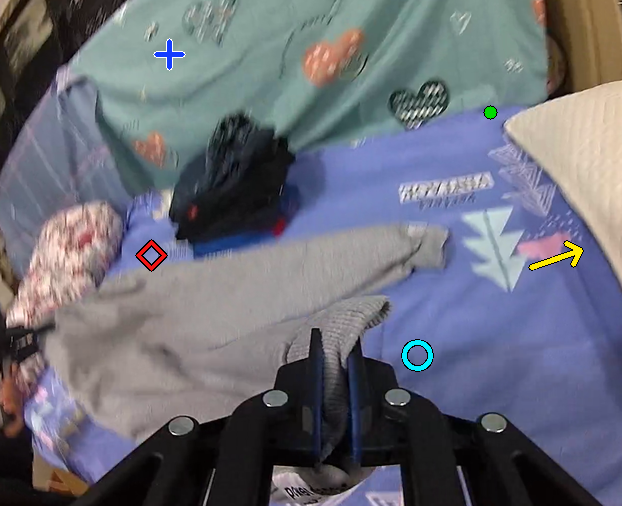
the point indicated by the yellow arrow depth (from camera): 301 millimeters
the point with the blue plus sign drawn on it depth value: 625 millimeters
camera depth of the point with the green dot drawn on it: 552 millimeters
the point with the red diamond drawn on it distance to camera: 739 millimeters
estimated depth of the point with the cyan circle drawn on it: 318 millimeters
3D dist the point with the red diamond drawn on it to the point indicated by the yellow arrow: 889 millimeters
